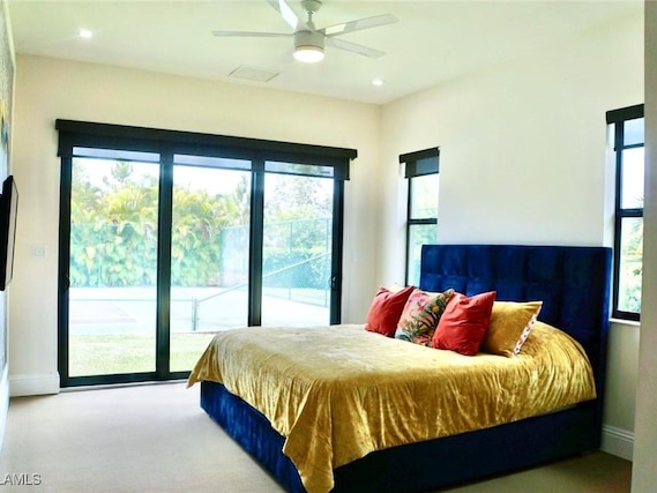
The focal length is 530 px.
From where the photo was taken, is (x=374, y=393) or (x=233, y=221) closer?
(x=374, y=393)

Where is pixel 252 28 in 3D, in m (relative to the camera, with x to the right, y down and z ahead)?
(-0.56, -1.59, 3.87)

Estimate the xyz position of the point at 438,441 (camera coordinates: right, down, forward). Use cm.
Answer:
(60, 107, 290)

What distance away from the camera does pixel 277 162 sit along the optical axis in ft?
18.3

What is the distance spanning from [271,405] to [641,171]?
2857 millimetres

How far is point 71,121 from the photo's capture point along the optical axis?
463 centimetres

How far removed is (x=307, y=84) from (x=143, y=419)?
3431 millimetres

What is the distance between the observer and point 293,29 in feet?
12.1

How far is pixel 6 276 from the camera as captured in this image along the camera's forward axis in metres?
2.49

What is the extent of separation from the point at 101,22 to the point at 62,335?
2.67 m

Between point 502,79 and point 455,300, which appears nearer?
point 455,300

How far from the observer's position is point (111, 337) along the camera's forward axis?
4.97 meters

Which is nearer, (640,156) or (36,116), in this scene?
(640,156)

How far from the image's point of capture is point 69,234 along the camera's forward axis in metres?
4.77

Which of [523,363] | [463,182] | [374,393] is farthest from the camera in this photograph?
[463,182]

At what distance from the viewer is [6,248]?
7.79 ft

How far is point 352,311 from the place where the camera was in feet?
19.9

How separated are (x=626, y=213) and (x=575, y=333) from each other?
89 centimetres

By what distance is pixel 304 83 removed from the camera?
5.29 meters

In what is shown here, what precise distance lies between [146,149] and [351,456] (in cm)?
358

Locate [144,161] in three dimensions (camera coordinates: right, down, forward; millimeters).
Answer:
(-1738, -809, 5025)

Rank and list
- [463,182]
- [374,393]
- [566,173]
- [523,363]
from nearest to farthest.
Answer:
[374,393]
[523,363]
[566,173]
[463,182]

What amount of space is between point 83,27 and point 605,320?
13.9 feet
